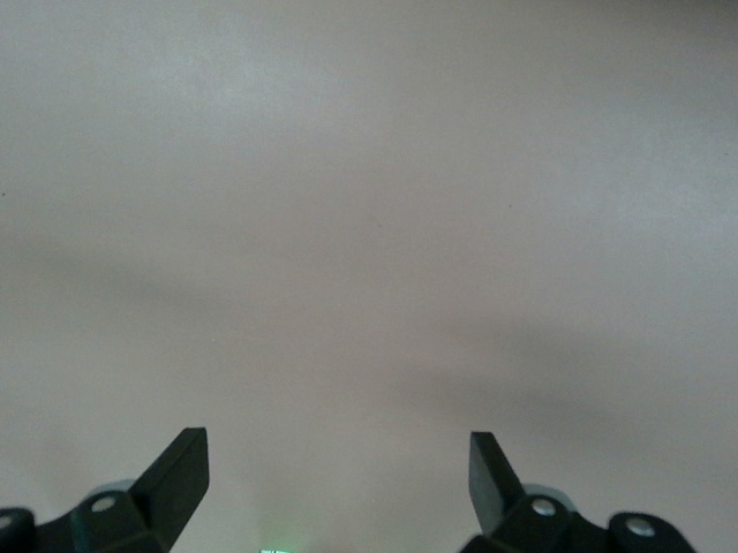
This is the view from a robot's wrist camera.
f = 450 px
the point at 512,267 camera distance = 53.9 cm
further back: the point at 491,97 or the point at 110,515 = the point at 491,97
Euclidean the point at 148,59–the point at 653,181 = 60.0 cm
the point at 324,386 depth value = 58.5 cm
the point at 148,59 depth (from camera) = 51.2 cm
